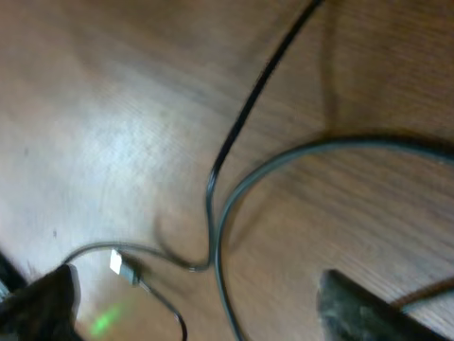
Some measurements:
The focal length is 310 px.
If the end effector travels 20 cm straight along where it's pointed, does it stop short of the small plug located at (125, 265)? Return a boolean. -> false
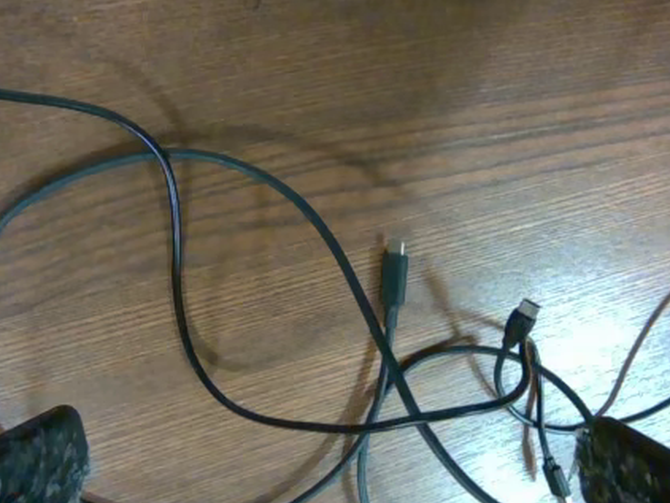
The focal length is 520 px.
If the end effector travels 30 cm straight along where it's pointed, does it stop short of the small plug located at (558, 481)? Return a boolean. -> false
